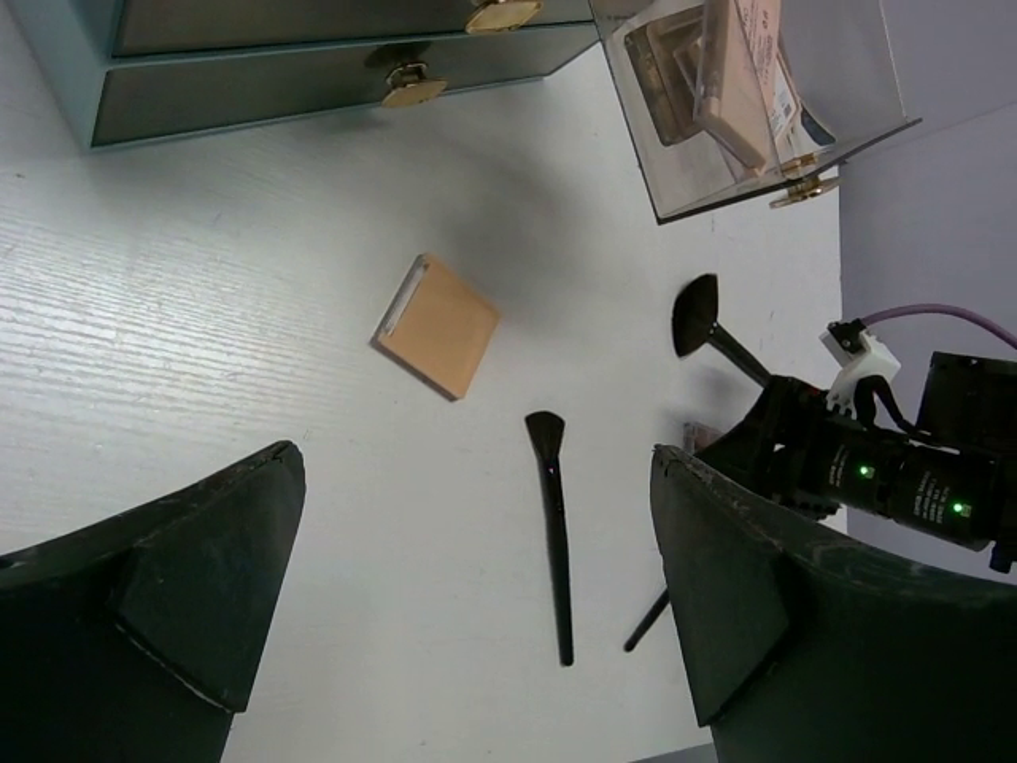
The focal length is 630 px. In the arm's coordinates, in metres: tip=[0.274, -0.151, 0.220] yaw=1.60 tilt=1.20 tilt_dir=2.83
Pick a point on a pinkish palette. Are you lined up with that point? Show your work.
Pinkish palette: at (739, 72)
Spot straight below the gripper: (215, 480)
Gap right in the picture ≈ 0.137 m
Gap up in the picture ≈ 0.171 m
Picture right, in the arm's axes = (cos(yaw), sin(yaw)) = (cos(1.60), sin(1.60)) = (-0.029, 1.000)
Picture up, in the arm's axes = (-sin(yaw), cos(yaw)) = (-1.000, -0.029)
Move = gap right * picture right + gap up * picture up = 0.137 * (-0.029, 1.000) + 0.171 * (-1.000, -0.029) = (-0.175, 0.132) m
New position = tip + move = (0.274, -0.151) + (-0.175, 0.132) = (0.099, -0.019) m
Length of the move = sqrt((-0.175)^2 + 0.132^2) = 0.219 m
Lined up (within 0.02 m)? 0.219 >= 0.02, so no
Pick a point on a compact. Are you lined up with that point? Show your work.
Compact: at (437, 326)
Spot straight below the gripper: (215, 480)
Gap right in the picture ≈ 0.118 m
Gap up in the picture ≈ 0.098 m
Picture right, in the arm's axes = (cos(yaw), sin(yaw)) = (cos(1.60), sin(1.60)) = (-0.029, 1.000)
Picture up, in the arm's axes = (-sin(yaw), cos(yaw)) = (-1.000, -0.029)
Move = gap right * picture right + gap up * picture up = 0.118 * (-0.029, 1.000) + 0.098 * (-1.000, -0.029) = (-0.101, 0.115) m
New position = tip + move = (0.274, -0.151) + (-0.101, 0.115) = (0.173, -0.036) m
Length of the move = sqrt((-0.101)^2 + 0.115^2) = 0.153 m
Lined up (within 0.02 m)? 0.153 >= 0.02, so no
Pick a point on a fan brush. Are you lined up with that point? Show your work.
Fan brush: at (698, 312)
Spot straight below the gripper: (215, 480)
Gap right in the picture ≈ 0.382 m
Gap up in the picture ≈ 0.158 m
Picture right, in the arm's axes = (cos(yaw), sin(yaw)) = (cos(1.60), sin(1.60)) = (-0.029, 1.000)
Picture up, in the arm's axes = (-sin(yaw), cos(yaw)) = (-1.000, -0.029)
Move = gap right * picture right + gap up * picture up = 0.382 * (-0.029, 1.000) + 0.158 * (-1.000, -0.029) = (-0.169, 0.377) m
New position = tip + move = (0.274, -0.151) + (-0.169, 0.377) = (0.105, 0.226) m
Length of the move = sqrt((-0.169)^2 + 0.377^2) = 0.413 m
Lined up (within 0.02 m)? 0.413 >= 0.02, so no
